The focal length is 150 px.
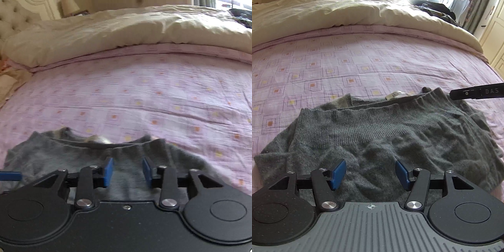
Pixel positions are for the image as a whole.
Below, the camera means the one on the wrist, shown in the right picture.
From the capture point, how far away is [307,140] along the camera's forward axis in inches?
7.52

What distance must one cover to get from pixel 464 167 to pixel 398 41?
0.485 m

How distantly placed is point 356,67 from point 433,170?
28.2cm

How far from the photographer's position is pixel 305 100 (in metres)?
0.247

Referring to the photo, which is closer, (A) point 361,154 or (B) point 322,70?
(A) point 361,154

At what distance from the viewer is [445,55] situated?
0.499 meters

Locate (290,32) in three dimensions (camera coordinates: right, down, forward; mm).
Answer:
(-301, -334, 360)

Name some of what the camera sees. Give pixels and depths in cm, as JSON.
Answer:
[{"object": "cream duvet", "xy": [353, 17], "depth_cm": 42.3}, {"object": "pink patterned sheet", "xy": [333, 58], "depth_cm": 34.2}, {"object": "grey sweater", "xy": [382, 135], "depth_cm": 22.6}]

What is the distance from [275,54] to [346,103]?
329 mm

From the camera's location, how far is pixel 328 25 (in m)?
0.409

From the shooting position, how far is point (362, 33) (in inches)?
18.62

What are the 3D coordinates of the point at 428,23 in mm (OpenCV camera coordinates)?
(246, -489, 533)

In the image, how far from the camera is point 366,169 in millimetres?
186

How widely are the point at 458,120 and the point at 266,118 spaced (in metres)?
0.375

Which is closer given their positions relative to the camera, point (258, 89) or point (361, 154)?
point (361, 154)

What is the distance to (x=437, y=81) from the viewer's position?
36.4cm

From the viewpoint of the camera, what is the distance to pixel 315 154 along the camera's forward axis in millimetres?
186
